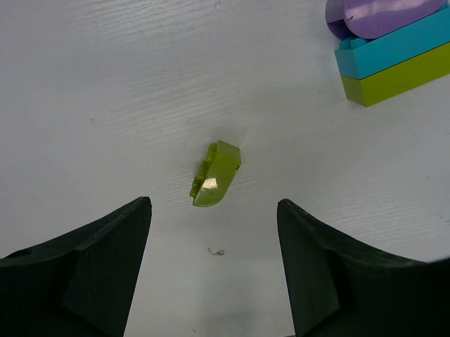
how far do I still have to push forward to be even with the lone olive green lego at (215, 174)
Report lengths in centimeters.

Around 4.3 cm to go.

